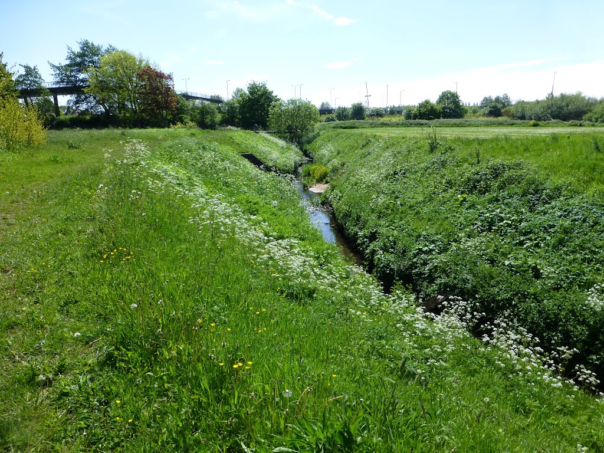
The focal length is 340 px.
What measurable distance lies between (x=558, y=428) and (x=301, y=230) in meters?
9.92

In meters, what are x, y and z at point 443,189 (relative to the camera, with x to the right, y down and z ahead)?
(6.75, -1.79, 16.03)

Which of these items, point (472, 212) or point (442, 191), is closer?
point (472, 212)

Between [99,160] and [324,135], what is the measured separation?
124 feet

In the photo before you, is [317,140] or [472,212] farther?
[317,140]

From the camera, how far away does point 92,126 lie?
50.8 meters

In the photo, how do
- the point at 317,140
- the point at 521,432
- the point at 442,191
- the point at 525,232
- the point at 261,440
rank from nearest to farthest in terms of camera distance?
the point at 261,440 < the point at 521,432 < the point at 525,232 < the point at 442,191 < the point at 317,140

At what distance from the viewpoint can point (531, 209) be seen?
1224 cm

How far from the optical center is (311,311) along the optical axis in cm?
607

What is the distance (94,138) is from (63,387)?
29.1 metres

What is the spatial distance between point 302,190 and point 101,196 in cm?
1879

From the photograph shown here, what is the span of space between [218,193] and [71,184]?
207 inches

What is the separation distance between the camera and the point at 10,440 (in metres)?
2.71

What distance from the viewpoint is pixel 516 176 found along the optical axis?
14.0m

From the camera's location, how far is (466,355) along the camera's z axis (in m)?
6.40

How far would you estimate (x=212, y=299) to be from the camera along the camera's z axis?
16.3 ft

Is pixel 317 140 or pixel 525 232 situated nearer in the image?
pixel 525 232

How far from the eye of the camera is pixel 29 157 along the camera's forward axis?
16.9 m

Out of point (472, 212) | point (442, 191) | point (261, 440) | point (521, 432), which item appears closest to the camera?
point (261, 440)

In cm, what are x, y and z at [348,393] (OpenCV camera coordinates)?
(46, 164, 330)

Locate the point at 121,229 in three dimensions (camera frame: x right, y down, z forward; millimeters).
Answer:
(-3545, 64, 6582)

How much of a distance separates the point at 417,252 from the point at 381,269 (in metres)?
1.38

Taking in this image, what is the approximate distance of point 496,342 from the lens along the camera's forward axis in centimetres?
703
